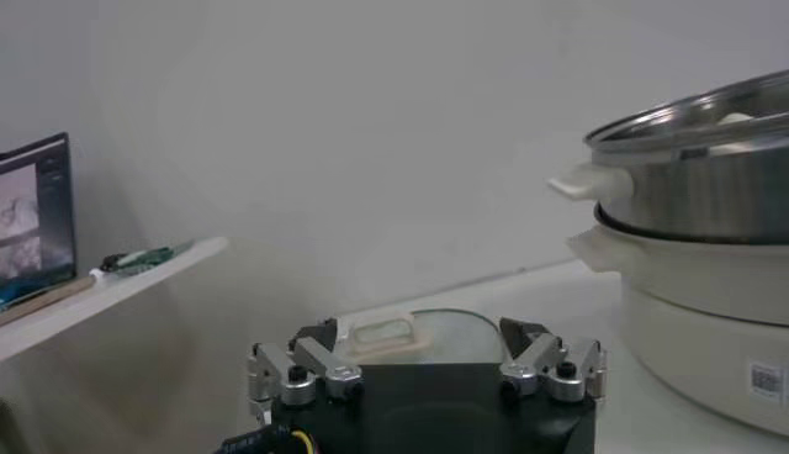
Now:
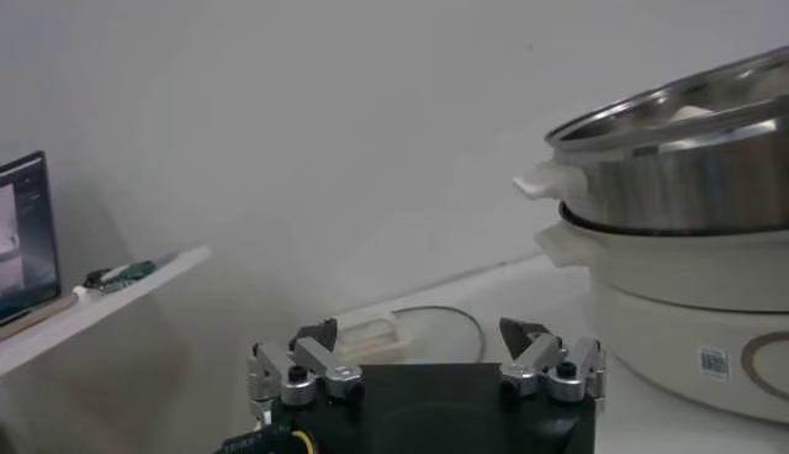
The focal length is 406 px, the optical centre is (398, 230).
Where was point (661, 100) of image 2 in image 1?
[707, 106]
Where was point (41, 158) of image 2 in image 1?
[65, 140]
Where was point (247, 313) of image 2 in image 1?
[259, 306]
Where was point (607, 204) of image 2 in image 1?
[652, 207]
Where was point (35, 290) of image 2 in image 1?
[51, 271]
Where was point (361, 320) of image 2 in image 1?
[377, 319]
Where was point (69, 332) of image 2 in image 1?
[86, 313]
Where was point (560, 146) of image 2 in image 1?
[600, 147]
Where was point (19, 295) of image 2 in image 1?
[35, 275]
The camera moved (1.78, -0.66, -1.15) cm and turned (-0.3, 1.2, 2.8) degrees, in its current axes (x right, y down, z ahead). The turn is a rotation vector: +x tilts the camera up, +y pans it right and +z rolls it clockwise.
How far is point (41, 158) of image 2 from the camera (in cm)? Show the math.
Match in image 1: (65, 140)
Lens distortion: small
Corrected for the turn = (65, 140) rotated by (0.3, -1.2, -2.8) degrees = (46, 153)
Parallax in x = 46 - 41 = 5 px, too small to triangulate
Depth by eye: about 69.4 cm
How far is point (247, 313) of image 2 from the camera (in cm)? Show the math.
Match in image 1: (259, 306)
Lens distortion: small
Corrected for the turn = (259, 306) rotated by (0.3, -1.2, -2.8) degrees = (253, 311)
Parallax in x = 253 - 247 = 6 px, too small to triangulate
Depth by eye: about 79.0 cm
